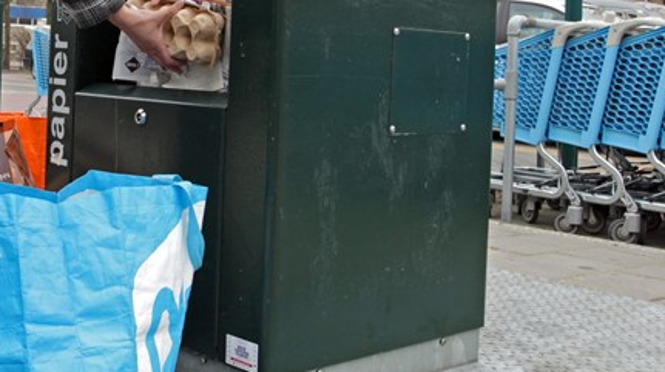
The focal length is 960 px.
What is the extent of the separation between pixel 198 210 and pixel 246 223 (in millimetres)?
220

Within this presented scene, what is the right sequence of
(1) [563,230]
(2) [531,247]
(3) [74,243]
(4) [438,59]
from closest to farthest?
(3) [74,243] < (4) [438,59] < (2) [531,247] < (1) [563,230]

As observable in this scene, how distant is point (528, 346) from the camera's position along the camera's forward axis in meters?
3.09

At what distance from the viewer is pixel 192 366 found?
2.46m

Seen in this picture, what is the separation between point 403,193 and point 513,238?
298 cm

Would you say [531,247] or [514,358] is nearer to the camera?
[514,358]

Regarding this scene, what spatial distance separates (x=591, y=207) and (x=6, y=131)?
394 centimetres

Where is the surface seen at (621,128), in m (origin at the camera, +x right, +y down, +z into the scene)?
(1.59, -0.33, 5.64)

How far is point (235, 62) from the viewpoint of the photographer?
7.30 ft

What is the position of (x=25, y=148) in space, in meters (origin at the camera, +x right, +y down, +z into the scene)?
(-1.05, -0.12, 3.18)

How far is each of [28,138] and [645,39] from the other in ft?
12.0

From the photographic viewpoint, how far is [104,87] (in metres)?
2.68

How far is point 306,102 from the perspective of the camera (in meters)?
2.21

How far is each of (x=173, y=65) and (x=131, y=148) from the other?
0.32 m

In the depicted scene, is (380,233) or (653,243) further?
(653,243)

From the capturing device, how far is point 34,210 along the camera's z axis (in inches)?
68.0

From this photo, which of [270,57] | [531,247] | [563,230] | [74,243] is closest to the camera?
[74,243]

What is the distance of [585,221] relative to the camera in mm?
6072

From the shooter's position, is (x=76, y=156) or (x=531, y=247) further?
(x=531, y=247)

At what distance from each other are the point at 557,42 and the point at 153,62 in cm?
383

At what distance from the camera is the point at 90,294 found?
5.87 ft

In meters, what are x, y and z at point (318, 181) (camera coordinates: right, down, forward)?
(-0.04, -0.01, 2.27)

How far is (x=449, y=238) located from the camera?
267 centimetres
